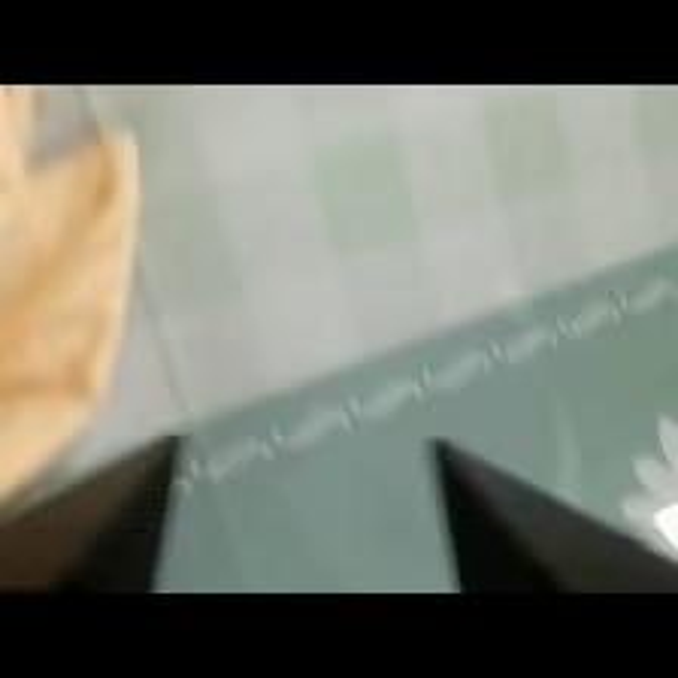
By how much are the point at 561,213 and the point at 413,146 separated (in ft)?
0.252

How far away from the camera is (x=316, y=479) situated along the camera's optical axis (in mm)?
297

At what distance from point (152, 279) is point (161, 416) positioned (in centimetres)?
5.2

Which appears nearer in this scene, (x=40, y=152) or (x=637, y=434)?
(x=40, y=152)

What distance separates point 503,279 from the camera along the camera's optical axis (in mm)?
316

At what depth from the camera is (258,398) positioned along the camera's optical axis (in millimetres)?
287

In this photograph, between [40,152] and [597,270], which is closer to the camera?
[40,152]

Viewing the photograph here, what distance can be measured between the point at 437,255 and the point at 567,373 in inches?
3.34

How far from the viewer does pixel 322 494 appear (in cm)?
29.8

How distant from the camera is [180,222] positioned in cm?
27.1

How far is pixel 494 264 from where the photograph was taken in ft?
1.031

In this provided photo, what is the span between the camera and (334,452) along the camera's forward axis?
29.9 centimetres

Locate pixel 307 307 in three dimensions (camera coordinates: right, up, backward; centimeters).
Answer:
(-0.4, 1.7, -29.0)

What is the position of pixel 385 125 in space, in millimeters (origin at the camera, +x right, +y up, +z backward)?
(28, 91, -293)

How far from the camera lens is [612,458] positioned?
1.118 feet

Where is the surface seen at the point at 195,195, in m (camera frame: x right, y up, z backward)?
(-0.045, 0.058, -0.272)

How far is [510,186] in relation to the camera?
0.313 m

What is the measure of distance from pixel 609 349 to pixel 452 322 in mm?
83

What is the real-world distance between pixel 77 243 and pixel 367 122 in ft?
0.401

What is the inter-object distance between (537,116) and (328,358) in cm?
13.9
